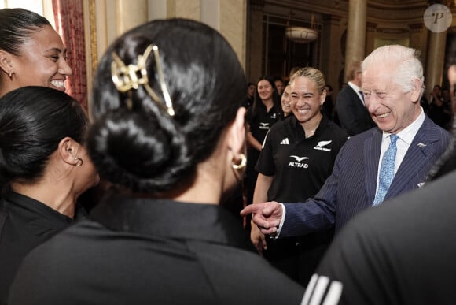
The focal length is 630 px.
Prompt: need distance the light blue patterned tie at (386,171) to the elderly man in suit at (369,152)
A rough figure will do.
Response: About 0.1 m.

